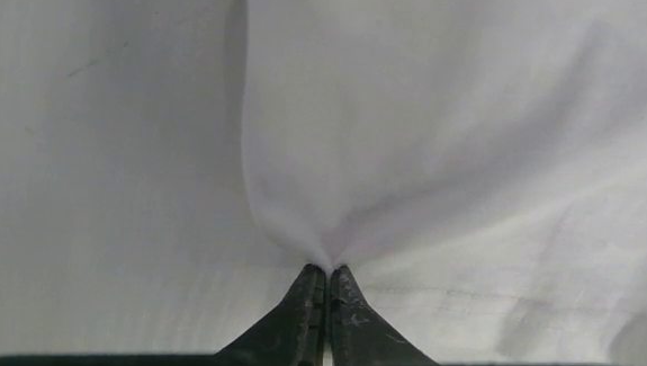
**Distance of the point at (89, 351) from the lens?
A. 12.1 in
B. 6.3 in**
B

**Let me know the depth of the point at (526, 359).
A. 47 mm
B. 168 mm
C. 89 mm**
B

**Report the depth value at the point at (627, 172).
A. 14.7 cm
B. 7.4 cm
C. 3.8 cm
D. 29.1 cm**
A

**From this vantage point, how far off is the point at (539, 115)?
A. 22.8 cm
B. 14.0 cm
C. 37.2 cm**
B

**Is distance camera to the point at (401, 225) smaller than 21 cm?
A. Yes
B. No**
A

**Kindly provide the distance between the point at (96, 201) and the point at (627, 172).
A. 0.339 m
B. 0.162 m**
B

